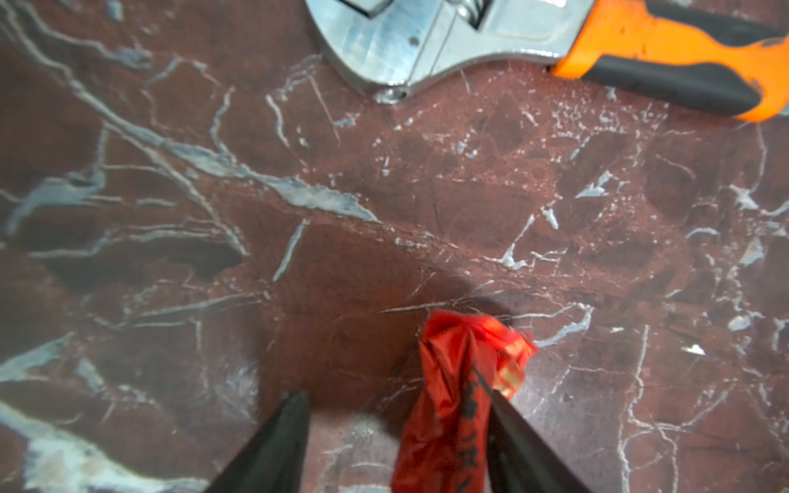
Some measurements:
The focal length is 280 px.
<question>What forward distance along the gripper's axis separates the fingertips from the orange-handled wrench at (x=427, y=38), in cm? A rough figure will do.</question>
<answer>around 3 centimetres</answer>
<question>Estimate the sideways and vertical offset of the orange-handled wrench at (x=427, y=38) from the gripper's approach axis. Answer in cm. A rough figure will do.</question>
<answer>right: 1 centimetre; up: 10 centimetres</answer>
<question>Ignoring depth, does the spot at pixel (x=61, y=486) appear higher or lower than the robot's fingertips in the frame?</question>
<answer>lower</answer>
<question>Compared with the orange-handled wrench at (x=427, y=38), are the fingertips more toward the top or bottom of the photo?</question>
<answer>bottom</answer>
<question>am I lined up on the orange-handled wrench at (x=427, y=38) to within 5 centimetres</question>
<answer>no</answer>
